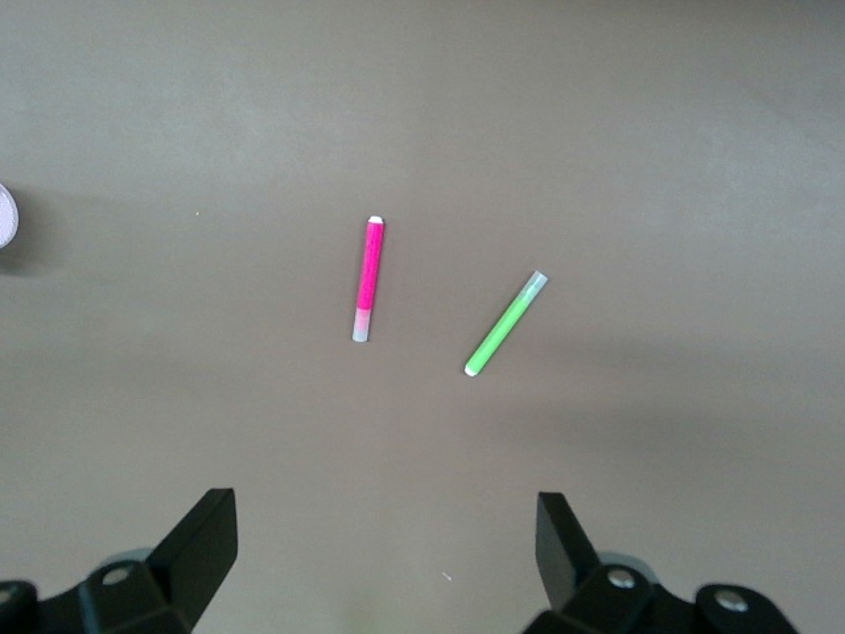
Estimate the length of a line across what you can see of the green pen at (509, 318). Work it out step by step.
Real size ≈ 13.6 cm
Edges: (467, 375), (543, 273)
Size in the image = sqrt((543 - 467)^2 + (375 - 273)^2) = 127 px
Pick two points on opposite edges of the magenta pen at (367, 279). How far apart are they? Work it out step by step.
Real size ≈ 13.5 cm
Edges: (359, 341), (377, 215)
Size in the image = sqrt((377 - 359)^2 + (341 - 215)^2) = 127 px
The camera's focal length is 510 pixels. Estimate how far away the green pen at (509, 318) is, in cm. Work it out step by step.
Distance = focal length * real size / size in the image = 510 * 13.6 / 127 = 54.6 cm
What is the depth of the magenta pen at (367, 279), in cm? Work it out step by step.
Distance = focal length * real size / size in the image = 510 * 13.5 / 127 = 54.2 cm
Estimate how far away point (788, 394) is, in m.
0.56
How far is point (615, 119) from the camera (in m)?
0.51
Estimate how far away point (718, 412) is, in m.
0.57
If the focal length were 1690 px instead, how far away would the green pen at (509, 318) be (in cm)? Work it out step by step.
Distance = focal length * real size / size in the image = 1690 * 13.6 / 127 = 181.0 cm
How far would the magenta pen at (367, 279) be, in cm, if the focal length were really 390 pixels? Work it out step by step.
Distance = focal length * real size / size in the image = 390 * 13.5 / 127 = 41.5 cm
